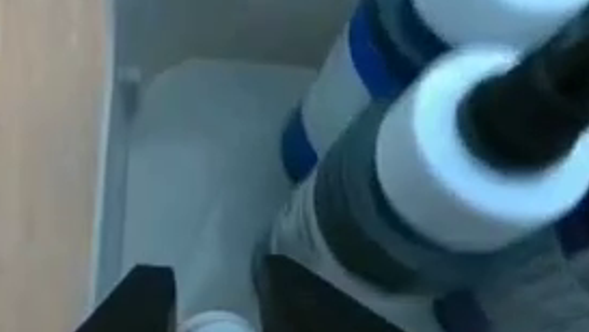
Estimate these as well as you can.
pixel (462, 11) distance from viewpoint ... 11 centimetres
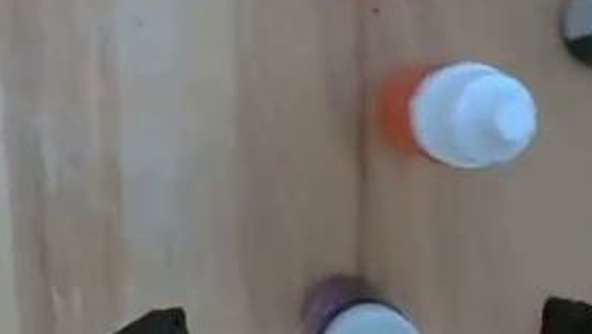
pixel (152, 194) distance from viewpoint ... 14 centimetres
